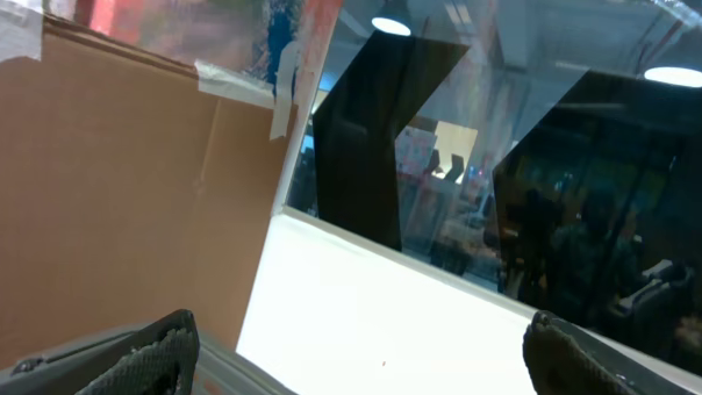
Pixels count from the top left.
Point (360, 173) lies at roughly 81.3 cm from the camera.
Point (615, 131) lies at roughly 60.9 cm from the camera.
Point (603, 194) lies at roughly 61.9 cm from the camera.
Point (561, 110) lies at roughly 64.2 cm from the camera.
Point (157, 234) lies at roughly 60.5 cm from the camera.
